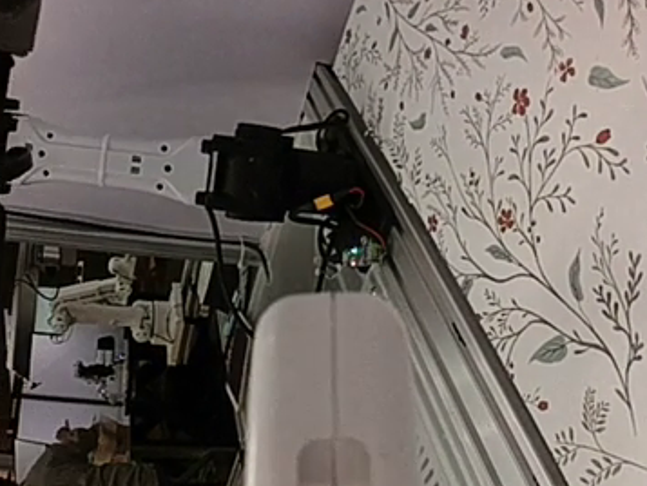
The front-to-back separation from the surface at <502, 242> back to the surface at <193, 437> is 3313 millimeters.
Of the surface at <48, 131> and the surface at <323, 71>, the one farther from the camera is the surface at <323, 71>.
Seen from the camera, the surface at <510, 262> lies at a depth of 381 millimeters.
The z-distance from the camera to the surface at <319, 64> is 755 millimeters.
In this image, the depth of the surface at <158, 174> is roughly 536 millimeters.
